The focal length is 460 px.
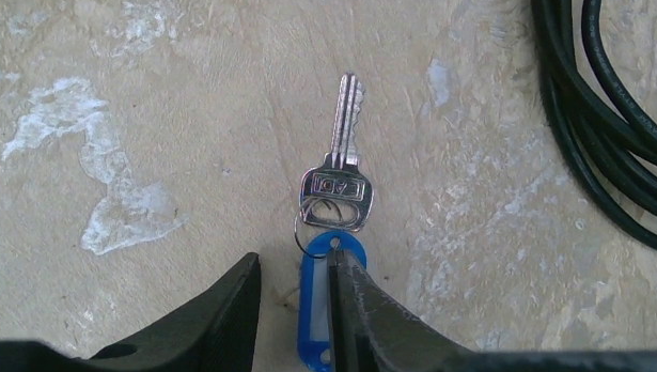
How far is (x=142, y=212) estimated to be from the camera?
0.477 feet

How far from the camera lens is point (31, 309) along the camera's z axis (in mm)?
140

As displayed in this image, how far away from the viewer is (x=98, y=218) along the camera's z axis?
14.3 cm

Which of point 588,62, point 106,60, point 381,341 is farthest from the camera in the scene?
point 588,62

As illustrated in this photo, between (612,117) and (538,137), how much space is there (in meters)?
0.03

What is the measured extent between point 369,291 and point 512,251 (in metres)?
0.08

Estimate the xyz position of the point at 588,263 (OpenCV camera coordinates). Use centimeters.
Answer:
(10.0, 3.0, 17.6)

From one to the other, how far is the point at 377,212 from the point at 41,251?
10.8cm

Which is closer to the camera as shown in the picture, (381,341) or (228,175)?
(381,341)

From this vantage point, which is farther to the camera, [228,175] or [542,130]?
[542,130]

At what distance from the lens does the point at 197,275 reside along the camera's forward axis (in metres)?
0.15

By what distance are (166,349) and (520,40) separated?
0.16 metres

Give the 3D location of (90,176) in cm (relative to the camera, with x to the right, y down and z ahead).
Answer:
(-7.5, -0.3, 14.2)

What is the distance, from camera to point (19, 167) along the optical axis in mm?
138

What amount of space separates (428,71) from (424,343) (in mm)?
106

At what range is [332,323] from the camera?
5.09 inches

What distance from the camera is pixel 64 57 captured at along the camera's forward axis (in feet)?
0.46

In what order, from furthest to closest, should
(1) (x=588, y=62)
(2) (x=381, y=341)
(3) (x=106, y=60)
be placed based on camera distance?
(1) (x=588, y=62) > (3) (x=106, y=60) > (2) (x=381, y=341)

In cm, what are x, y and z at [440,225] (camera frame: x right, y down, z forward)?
(4.0, 1.4, 16.5)

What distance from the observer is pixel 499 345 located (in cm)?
17.1

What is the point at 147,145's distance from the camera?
0.476ft

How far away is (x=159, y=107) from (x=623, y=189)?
0.17m

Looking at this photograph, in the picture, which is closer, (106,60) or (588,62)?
(106,60)
